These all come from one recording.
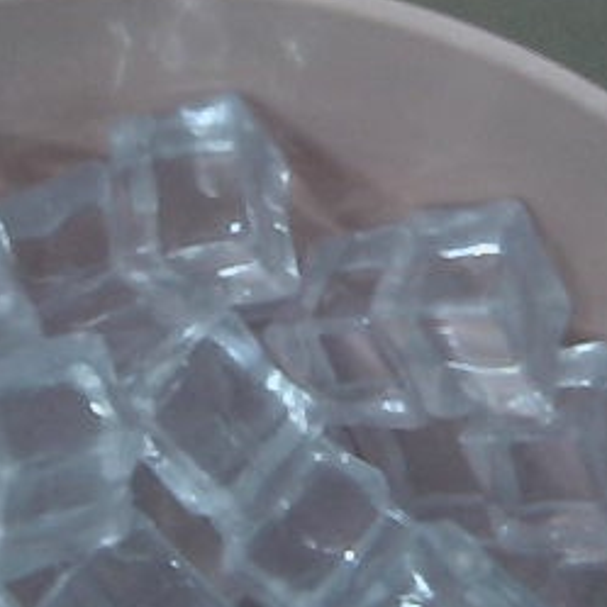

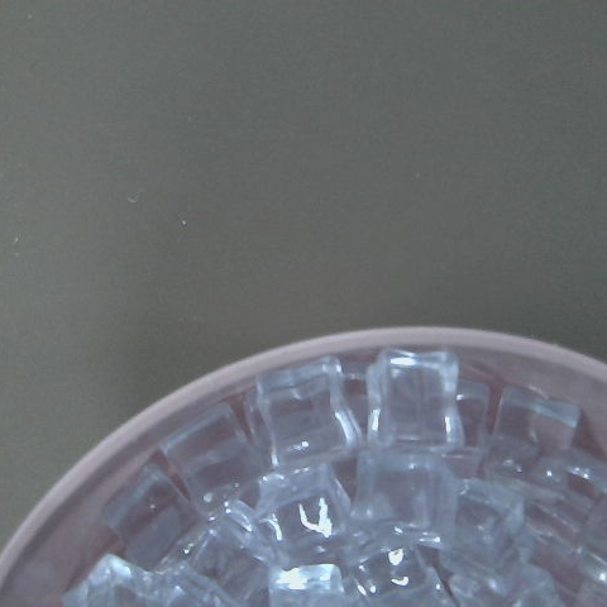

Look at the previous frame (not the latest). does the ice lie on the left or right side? Left.
